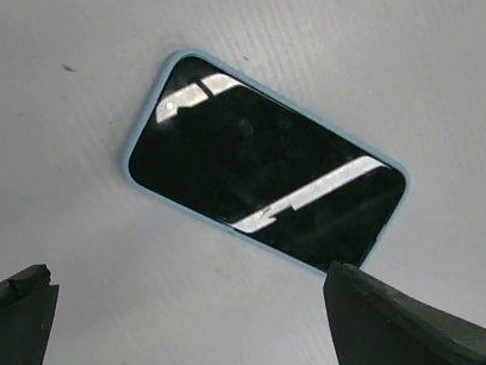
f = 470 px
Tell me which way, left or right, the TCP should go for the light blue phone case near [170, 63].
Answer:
left
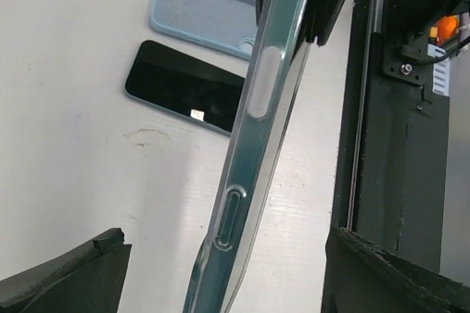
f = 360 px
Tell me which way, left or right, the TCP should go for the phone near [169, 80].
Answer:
left
